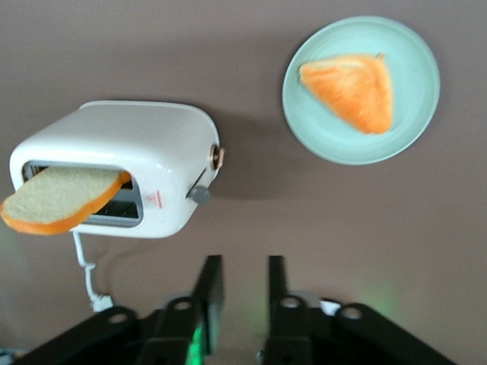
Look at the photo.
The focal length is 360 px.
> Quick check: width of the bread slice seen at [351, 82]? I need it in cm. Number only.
10
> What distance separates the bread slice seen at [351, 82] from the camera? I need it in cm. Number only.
44
